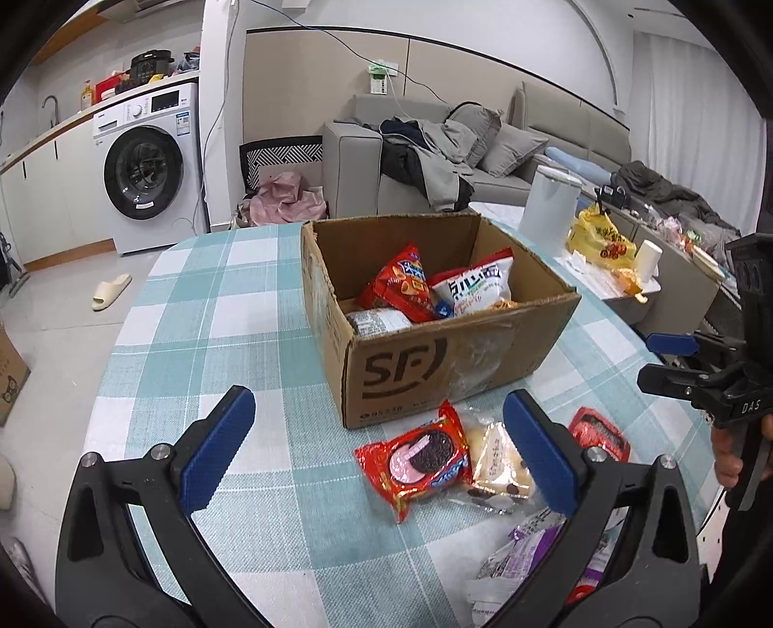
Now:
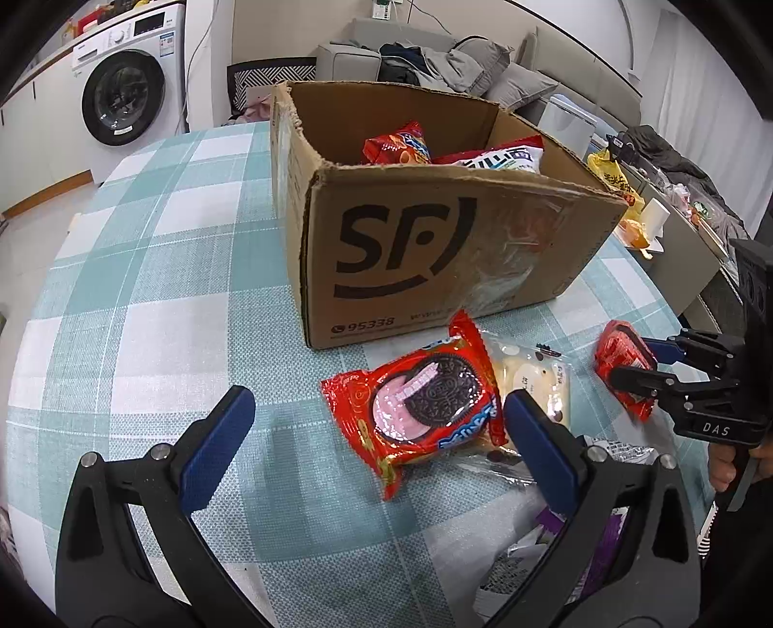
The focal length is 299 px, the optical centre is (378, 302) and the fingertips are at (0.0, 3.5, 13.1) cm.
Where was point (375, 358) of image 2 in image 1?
[390, 432]
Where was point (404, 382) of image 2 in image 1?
[408, 447]
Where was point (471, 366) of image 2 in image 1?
[450, 436]
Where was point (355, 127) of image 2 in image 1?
[366, 255]
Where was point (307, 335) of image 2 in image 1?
[344, 421]
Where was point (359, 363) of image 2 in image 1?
[379, 436]
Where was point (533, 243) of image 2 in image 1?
[494, 348]
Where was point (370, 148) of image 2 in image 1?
[379, 286]
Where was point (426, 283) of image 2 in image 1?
[420, 385]
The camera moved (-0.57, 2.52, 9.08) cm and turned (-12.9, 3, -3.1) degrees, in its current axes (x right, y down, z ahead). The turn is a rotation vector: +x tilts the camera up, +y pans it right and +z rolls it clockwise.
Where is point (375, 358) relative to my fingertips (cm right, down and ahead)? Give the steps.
Match in image 1: (390, 432)
Lens distortion: small
Without the rotation = (390, 432) rotated by (12.9, -3, 3.1) degrees = (369, 358)
Shift in x = 369 − 375 = -6 px, too small to triangulate
Depth by eye ≈ 19.1 cm
Right of the camera = (x − centre x) × depth / focal length = (375 − 378) × 19.1 / 299 = -0.2 cm
Down from the camera = (y − centre y) × depth / focal length = (358 − 302) × 19.1 / 299 = 3.6 cm
Offset = (right, down, depth) − fingertips = (-0.2, 3.6, 19.1) − (0.0, 3.5, 13.1) = (-0.2, 0.1, 6.0) cm
Is that point where the fingertips would close? no
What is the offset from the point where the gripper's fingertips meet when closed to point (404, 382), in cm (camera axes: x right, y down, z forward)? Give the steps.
Match in image 1: (408, 447)
Lens distortion: too large to triangulate
Depth by eye ≈ 14.1 cm
Right of the camera = (x − centre x) × depth / focal length = (404 − 378) × 14.1 / 299 = 1.2 cm
Down from the camera = (y − centre y) × depth / focal length = (382 − 302) × 14.1 / 299 = 3.8 cm
Offset = (right, down, depth) − fingertips = (1.2, 3.8, 14.1) − (0.0, 3.5, 13.1) = (1.2, 0.3, 1.0) cm
Is that point where the fingertips would close? maybe
